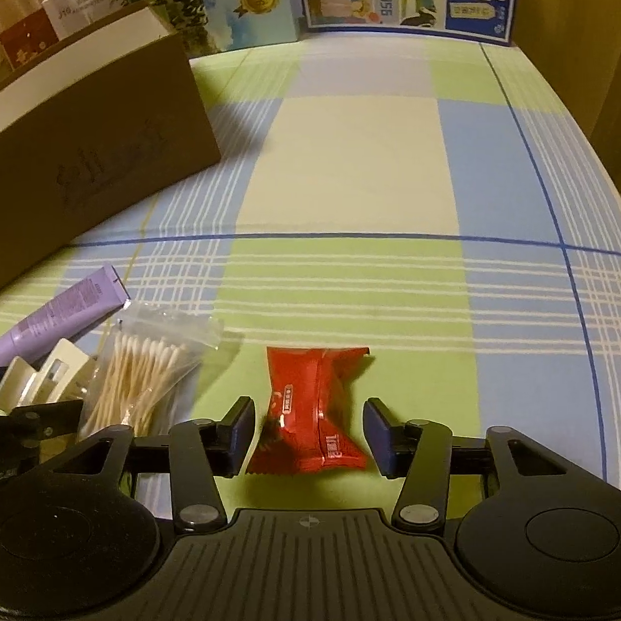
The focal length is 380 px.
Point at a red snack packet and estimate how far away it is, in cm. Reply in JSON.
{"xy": [302, 438], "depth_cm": 13.7}
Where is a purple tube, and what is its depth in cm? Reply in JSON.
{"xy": [96, 296], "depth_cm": 22.5}
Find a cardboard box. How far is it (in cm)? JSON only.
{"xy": [107, 121], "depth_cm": 20.3}
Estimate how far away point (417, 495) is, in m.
0.065
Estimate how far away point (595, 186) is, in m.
0.229
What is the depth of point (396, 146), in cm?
26.6
